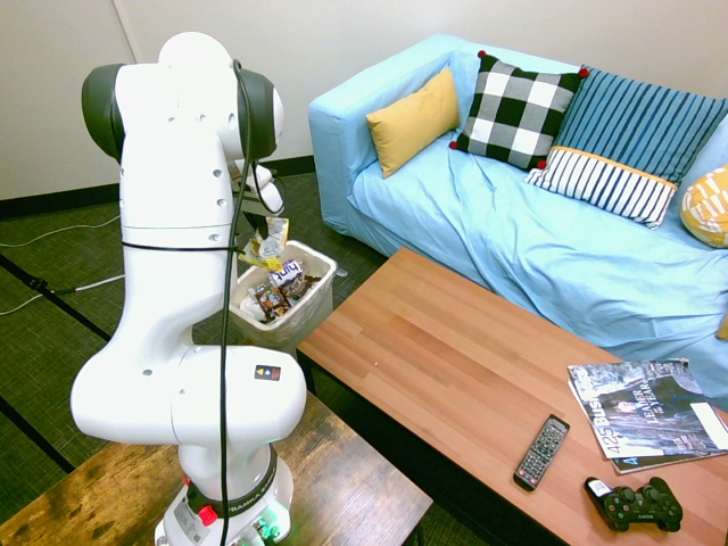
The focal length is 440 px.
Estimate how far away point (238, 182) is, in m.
0.978
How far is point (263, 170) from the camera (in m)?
0.988
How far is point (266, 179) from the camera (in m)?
0.990
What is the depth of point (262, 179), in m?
0.978
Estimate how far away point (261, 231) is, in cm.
112.7
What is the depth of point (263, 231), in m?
1.132
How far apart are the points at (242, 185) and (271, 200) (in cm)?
6.9
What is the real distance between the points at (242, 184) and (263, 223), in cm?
15.8
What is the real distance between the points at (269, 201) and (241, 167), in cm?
13.1
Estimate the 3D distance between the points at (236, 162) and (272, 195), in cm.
14.8
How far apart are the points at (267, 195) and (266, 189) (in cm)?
1.3
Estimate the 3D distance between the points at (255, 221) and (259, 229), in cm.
2.5
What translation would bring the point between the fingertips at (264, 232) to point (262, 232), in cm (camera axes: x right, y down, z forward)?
-0.2, 0.2, -1.9
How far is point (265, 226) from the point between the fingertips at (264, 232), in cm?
2.1
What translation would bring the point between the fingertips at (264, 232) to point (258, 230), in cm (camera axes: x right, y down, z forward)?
-1.0, -0.4, -1.9
